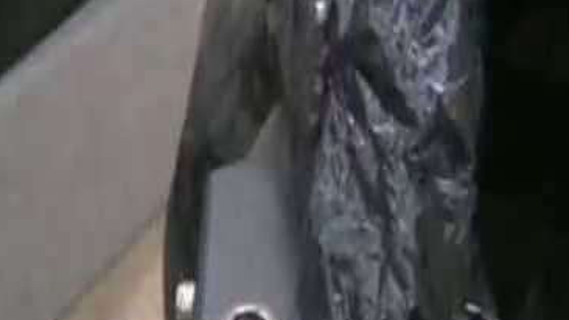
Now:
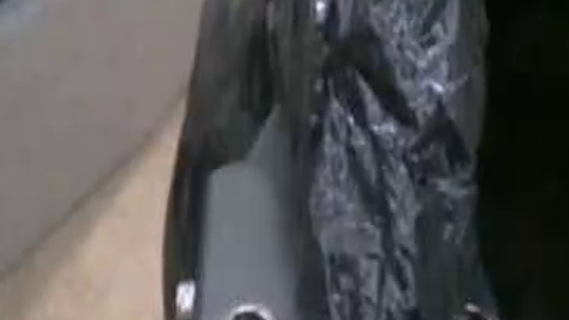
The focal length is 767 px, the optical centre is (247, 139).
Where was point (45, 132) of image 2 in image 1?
[122, 143]
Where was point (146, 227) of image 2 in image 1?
hidden
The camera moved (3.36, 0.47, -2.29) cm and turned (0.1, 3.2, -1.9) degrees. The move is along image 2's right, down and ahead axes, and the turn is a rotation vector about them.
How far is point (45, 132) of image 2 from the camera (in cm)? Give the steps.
Same point in image 1: (122, 143)
Lens distortion: small
Corrected for the turn = (122, 143) rotated by (-0.1, -3.2, 1.9) degrees = (77, 139)
Shift in x = 77 - 45 = 32 px
Pixels from centre = 77 - 247 = -170 px
Depth = (focal length * move right - pixels from centre * move ahead) / shift = (767 * 3.36 - (-170) * (-2.29)) / 32 = (2577.12 - 389.3) / 32 = 2187.82 / 32 = 68.4 cm
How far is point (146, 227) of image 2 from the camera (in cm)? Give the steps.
Same point in image 1: hidden, so can't triangulate
Depth ≈ 72.4 cm
